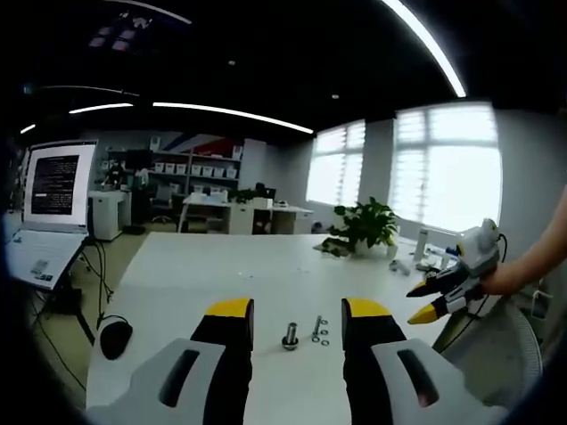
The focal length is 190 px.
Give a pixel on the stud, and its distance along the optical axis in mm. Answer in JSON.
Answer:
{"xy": [290, 336], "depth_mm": 328}

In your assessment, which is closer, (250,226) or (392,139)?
(392,139)

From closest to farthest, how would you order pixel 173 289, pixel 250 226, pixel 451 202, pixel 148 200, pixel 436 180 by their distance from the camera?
1. pixel 173 289
2. pixel 451 202
3. pixel 436 180
4. pixel 250 226
5. pixel 148 200

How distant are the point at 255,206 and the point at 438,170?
3045mm

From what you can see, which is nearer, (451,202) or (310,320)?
(310,320)

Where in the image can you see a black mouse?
[115, 336]

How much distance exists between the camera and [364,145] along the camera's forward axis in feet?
10.011

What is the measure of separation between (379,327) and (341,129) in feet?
14.144

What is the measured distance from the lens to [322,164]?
14.179 ft

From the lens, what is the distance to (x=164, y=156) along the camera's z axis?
177.41 inches

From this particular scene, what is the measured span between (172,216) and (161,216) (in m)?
0.308

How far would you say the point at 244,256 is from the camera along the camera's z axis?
0.871 metres

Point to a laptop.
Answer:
(37,257)

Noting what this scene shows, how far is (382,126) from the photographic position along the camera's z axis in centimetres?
269.6

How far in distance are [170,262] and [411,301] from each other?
94.9cm

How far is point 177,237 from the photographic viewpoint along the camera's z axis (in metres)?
0.977

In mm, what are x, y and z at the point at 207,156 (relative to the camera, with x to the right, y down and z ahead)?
(-2260, -1651, 5073)

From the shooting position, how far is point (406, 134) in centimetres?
234.7

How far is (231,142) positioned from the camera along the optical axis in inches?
213.05

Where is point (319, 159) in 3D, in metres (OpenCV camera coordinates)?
(0.868, -1.285, 4.417)
